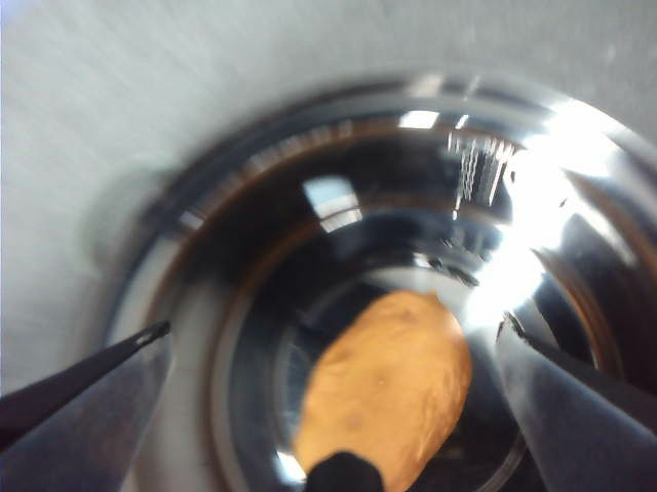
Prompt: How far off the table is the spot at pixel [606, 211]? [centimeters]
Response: 11.7

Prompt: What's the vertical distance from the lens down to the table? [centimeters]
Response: 29.3

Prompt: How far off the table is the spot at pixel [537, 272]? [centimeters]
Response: 6.7

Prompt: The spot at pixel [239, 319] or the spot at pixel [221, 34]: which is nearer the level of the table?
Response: spot at pixel [221, 34]

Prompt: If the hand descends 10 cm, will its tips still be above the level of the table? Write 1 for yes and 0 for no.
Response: 1.

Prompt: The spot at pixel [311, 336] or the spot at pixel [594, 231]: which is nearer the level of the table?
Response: spot at pixel [311, 336]

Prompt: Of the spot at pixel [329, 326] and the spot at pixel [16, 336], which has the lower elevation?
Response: spot at pixel [16, 336]

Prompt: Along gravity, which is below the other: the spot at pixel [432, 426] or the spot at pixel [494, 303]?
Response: spot at pixel [494, 303]

